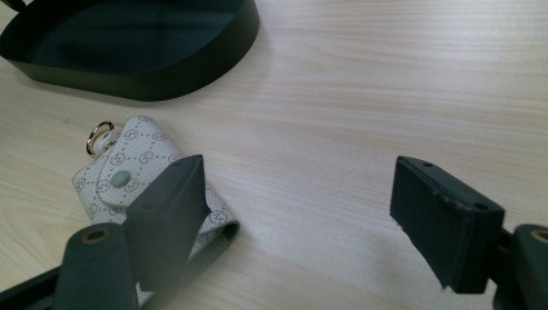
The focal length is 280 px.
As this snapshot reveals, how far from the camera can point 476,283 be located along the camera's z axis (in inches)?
2.71

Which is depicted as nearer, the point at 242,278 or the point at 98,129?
the point at 242,278

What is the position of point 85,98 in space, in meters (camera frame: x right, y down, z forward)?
(-0.168, -0.051, 0.251)

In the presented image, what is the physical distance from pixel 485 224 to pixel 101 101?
274 mm

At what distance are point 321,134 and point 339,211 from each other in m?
0.050

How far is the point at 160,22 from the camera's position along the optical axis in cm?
28.3

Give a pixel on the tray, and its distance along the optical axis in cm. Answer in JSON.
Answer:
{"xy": [155, 80], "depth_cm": 20.5}

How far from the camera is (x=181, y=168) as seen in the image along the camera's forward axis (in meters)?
0.089

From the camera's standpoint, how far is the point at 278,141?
0.578ft

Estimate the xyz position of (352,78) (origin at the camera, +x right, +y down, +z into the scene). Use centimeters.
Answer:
(5.3, -5.2, 18.9)

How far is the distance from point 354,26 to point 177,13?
17.9cm

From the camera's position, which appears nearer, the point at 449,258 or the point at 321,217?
the point at 449,258

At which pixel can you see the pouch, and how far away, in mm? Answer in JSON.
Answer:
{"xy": [120, 172], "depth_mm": 156}

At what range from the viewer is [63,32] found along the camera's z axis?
33.0cm

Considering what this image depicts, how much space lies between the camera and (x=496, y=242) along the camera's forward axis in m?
0.066

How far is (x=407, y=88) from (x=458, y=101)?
1.12 inches

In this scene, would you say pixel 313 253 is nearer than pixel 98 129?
Yes

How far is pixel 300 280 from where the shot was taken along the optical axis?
0.132 meters

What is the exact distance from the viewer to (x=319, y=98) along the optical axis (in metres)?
0.186
